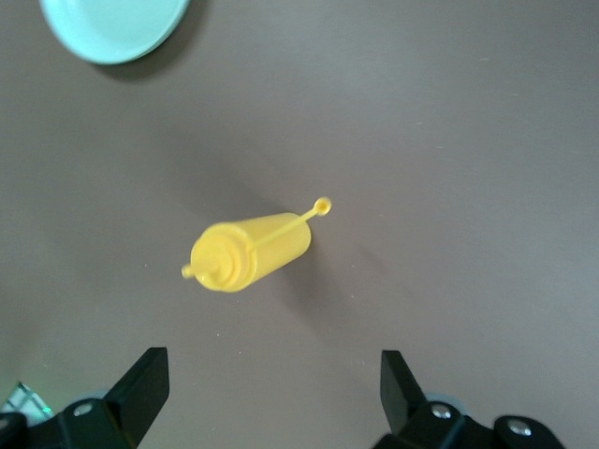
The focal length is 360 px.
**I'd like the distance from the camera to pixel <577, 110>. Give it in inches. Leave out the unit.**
11.7

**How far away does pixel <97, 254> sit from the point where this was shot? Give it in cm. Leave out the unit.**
45.6

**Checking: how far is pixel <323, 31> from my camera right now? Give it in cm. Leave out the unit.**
34.8

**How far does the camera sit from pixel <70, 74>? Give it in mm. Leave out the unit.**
438

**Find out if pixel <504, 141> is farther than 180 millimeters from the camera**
yes

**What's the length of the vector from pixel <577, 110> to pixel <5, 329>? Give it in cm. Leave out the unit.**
73.6

